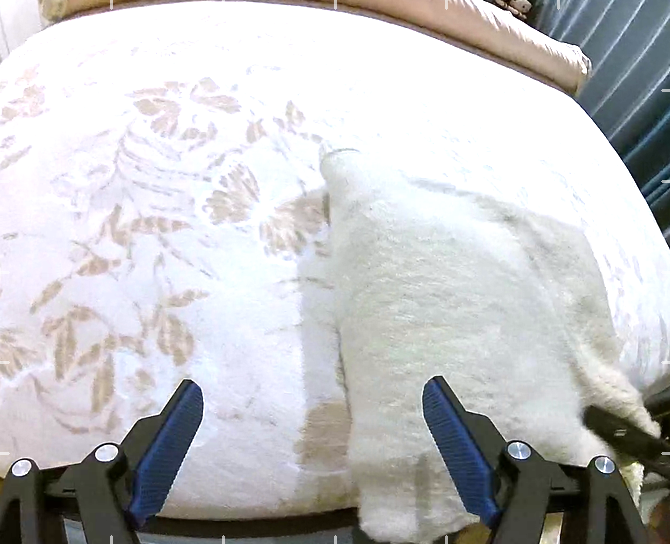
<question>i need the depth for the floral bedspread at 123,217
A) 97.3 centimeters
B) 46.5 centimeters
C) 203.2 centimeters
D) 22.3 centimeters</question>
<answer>D</answer>
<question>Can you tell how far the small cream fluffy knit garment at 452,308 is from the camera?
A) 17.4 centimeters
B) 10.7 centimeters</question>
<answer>A</answer>
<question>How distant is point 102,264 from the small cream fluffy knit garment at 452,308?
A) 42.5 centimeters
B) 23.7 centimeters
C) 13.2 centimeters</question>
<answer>B</answer>
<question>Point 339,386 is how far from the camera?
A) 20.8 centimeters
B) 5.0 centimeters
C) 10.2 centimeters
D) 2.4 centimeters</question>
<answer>A</answer>
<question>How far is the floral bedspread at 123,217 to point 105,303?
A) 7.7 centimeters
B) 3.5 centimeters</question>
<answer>A</answer>
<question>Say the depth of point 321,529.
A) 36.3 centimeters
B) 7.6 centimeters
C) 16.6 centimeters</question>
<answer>C</answer>
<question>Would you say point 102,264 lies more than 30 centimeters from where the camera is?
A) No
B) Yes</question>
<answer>A</answer>
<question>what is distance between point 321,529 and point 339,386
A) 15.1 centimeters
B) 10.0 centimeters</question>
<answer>B</answer>
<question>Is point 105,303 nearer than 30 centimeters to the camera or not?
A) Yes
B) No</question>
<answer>A</answer>
